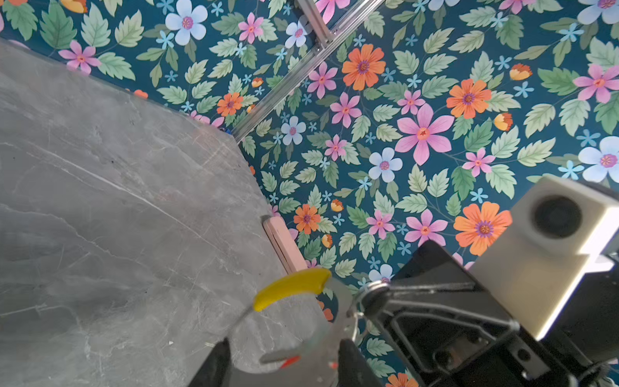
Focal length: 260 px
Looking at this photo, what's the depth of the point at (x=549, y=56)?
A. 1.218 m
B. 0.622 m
B
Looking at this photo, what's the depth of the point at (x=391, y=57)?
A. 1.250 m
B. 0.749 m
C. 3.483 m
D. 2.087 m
B
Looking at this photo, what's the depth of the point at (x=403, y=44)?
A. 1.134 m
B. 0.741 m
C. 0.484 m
B
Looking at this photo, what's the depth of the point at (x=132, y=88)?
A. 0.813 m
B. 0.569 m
B
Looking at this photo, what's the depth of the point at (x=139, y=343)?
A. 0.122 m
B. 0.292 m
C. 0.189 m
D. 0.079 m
B
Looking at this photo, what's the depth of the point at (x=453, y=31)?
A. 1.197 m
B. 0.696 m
B
